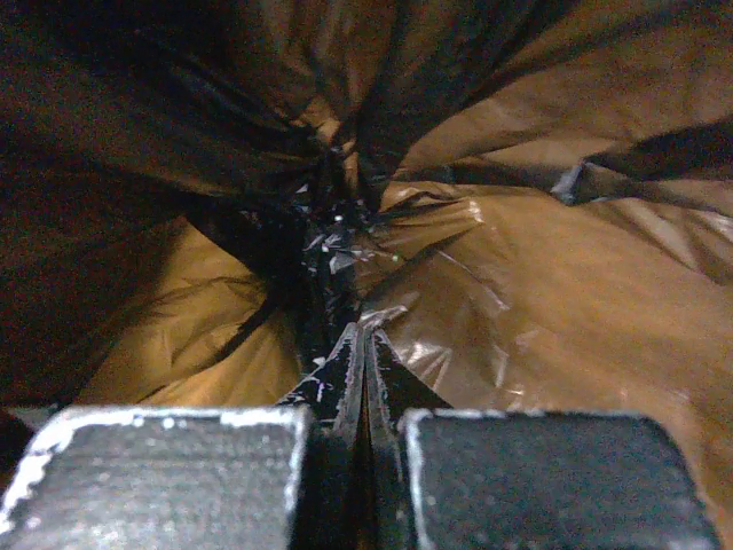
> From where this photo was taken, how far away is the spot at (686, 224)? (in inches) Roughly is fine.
Approximately 5 in
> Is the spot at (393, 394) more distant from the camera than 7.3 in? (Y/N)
N
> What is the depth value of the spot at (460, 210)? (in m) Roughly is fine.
Approximately 0.13 m
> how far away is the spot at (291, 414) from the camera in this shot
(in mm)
Approximately 35 mm
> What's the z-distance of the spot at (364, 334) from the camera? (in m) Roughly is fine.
Approximately 0.13 m
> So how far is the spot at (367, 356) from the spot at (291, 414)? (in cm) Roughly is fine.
Approximately 8 cm
